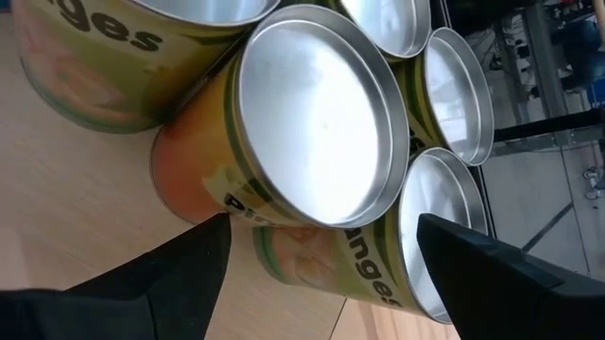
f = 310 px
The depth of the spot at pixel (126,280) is 6.0 cm.
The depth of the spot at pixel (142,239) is 18.1 cm.
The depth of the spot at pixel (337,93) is 10.3 cm.
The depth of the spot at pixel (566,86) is 226.1 cm.
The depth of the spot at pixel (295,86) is 9.2 cm.
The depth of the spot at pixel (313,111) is 9.4 cm.
